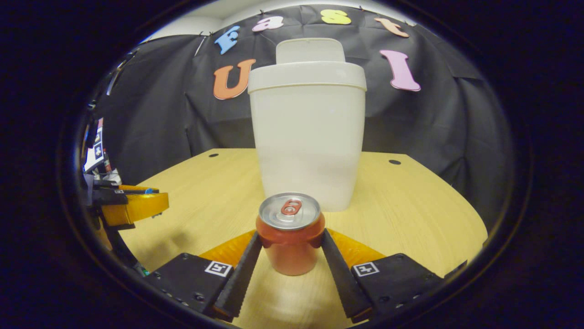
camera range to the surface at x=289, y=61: 30.3 cm
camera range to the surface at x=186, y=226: 20.7 cm
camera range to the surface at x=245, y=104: 69.6 cm
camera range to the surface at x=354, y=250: 9.4 cm
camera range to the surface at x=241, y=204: 29.3 cm
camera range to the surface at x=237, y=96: 68.8 cm
